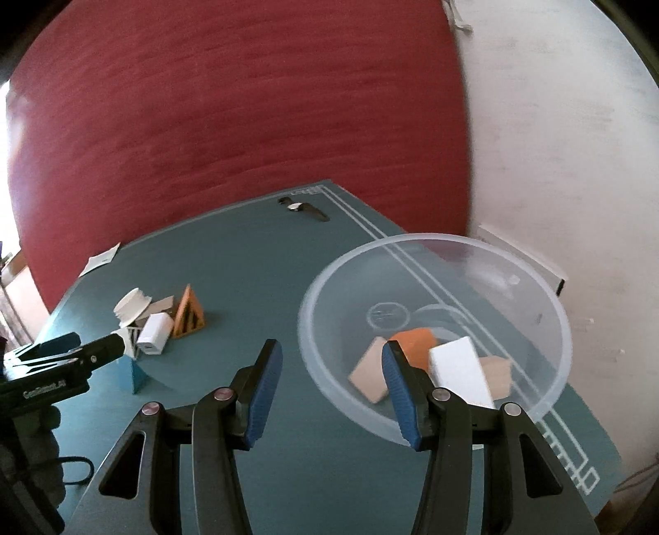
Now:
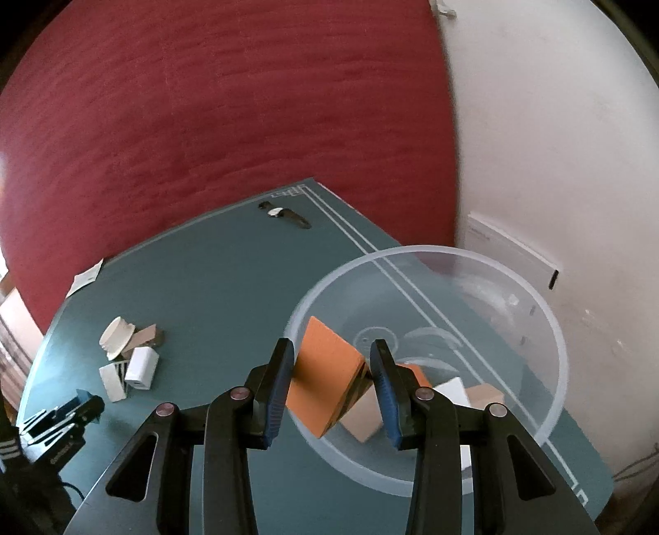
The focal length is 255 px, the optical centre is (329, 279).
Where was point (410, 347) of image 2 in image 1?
[420, 321]
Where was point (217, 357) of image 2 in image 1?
[232, 327]
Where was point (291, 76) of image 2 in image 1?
[312, 81]
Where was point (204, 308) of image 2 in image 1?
[221, 285]
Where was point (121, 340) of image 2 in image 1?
[136, 310]
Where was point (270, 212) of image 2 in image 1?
[290, 206]
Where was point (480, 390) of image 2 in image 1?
[486, 360]
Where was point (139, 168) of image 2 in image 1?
[160, 159]
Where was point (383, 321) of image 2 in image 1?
[394, 298]
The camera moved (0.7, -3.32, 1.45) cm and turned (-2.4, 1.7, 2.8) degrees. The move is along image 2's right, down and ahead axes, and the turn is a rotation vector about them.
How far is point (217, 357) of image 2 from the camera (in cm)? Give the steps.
In image 1: (232, 327)
Lens distortion: too large to triangulate
Depth by eye ≈ 22.4 cm
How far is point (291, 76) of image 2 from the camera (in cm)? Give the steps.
In image 1: (312, 81)
Lens distortion: too large to triangulate
Depth by eye ≈ 45.9 cm
